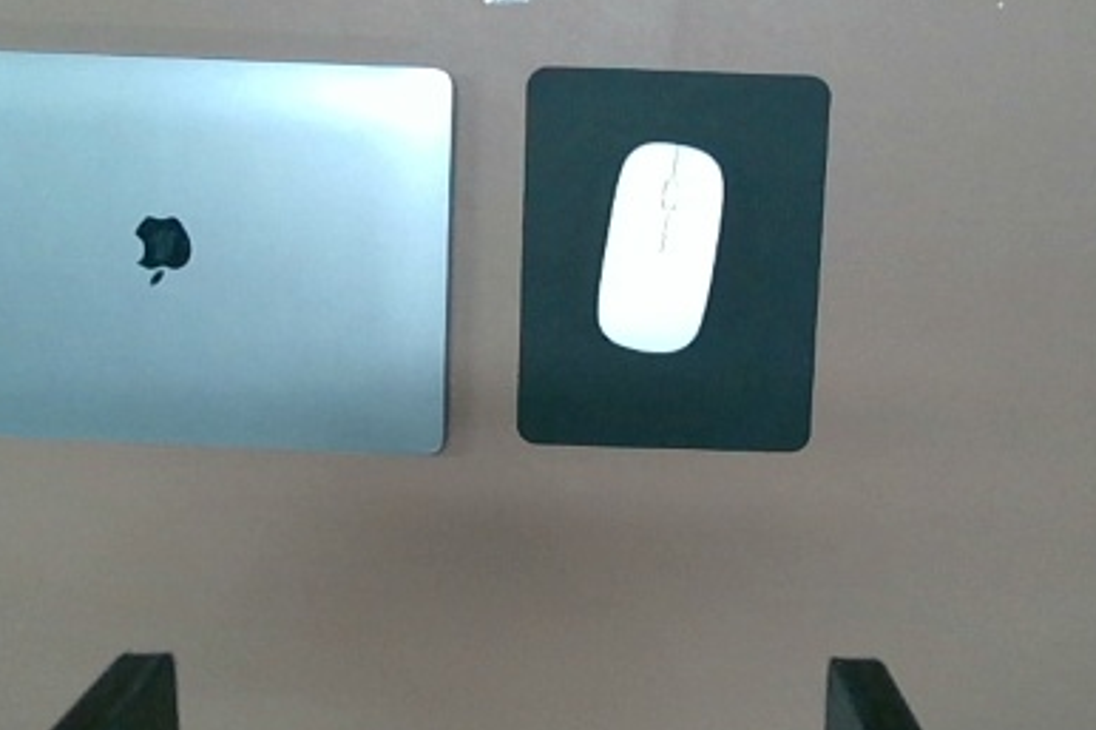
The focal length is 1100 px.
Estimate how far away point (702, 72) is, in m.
0.592
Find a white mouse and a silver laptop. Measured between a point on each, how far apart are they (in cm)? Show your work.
White mouse: pixel (668, 186), depth ≈ 59.9 cm
Silver laptop: pixel (151, 248), depth ≈ 59.5 cm
Offset in the image plane ≈ 28.2 cm
Depth offset = 59.9 - 59.5 = 0.4 cm
Total distance = √(offset in the image plane² + depth offset²) = √(28.2² + 0.4²) = 28.2 cm
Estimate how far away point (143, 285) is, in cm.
59.7
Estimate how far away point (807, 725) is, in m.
0.637
